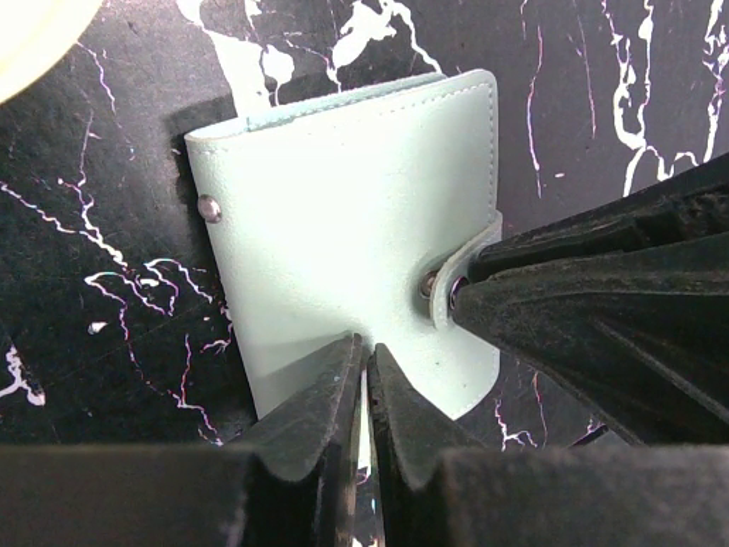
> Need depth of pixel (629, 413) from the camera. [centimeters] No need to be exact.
13 centimeters
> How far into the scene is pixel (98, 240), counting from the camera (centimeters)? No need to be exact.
12 centimeters
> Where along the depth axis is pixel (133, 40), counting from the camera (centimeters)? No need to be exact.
11 centimeters
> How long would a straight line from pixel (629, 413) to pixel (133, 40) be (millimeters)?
135 millimeters
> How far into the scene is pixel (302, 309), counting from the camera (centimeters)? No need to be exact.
14 centimeters
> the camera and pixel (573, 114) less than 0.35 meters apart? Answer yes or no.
yes
